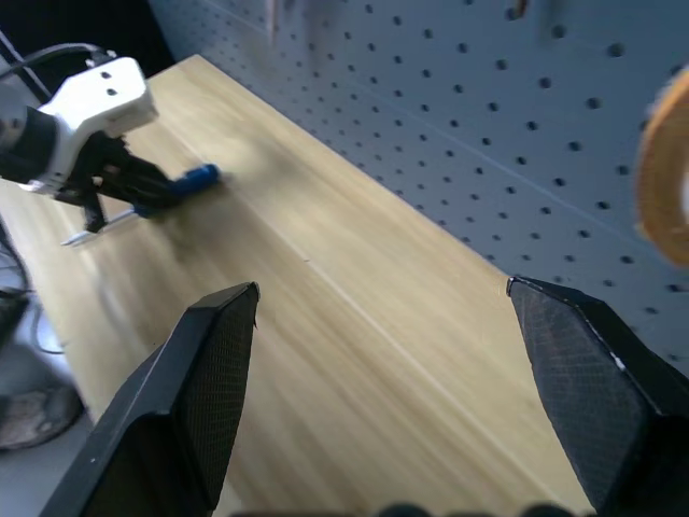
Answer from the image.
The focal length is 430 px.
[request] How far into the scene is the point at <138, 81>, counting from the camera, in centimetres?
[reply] Approximately 28.9 centimetres.
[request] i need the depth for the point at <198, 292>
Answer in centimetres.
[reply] 35.0 centimetres or so.
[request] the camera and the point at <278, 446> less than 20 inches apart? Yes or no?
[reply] Yes.
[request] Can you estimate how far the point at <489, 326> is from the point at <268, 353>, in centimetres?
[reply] That's roughly 16.4 centimetres.
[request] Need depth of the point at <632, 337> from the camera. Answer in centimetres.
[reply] The depth is 7.2 centimetres.
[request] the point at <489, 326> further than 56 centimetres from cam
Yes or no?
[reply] No.
